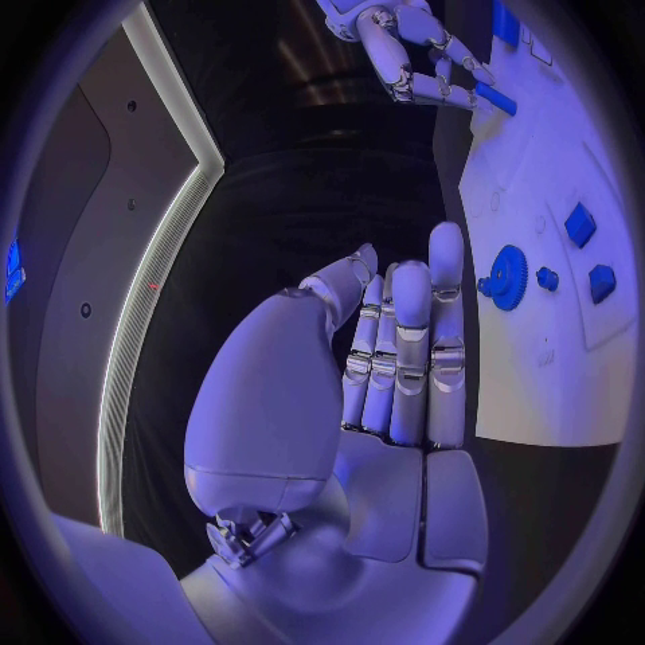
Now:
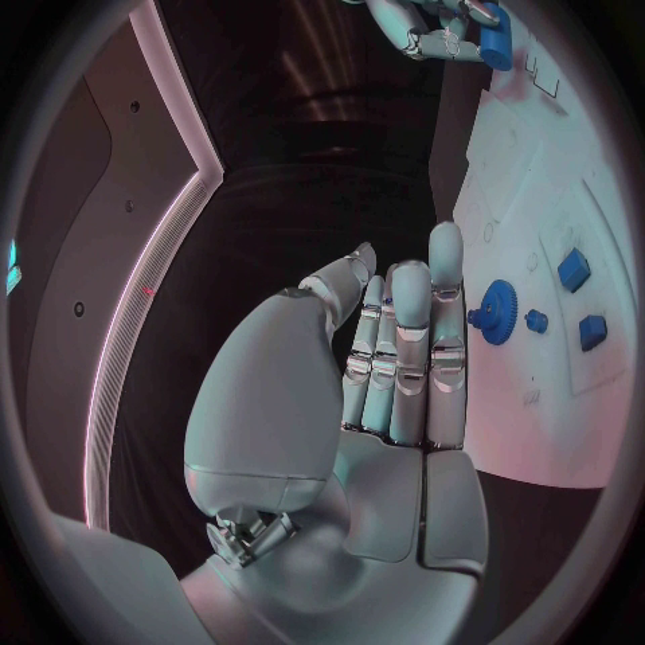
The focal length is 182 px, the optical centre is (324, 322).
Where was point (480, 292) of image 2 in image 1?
[489, 260]
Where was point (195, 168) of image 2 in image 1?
[195, 161]
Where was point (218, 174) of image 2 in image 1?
[218, 165]
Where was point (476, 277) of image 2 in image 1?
[484, 246]
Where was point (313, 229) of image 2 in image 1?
[318, 212]
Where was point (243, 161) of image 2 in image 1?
[244, 151]
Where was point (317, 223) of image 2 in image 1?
[321, 207]
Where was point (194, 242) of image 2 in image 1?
[197, 235]
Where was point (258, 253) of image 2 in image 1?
[263, 240]
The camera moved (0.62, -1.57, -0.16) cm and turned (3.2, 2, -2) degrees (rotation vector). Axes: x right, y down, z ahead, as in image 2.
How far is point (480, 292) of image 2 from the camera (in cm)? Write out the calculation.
In image 1: (489, 260)
Lens distortion: too large to triangulate
Depth ≈ 20.3 cm
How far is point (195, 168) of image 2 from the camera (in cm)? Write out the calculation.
In image 1: (195, 161)
Lens distortion: too large to triangulate
Depth ≈ 121.7 cm
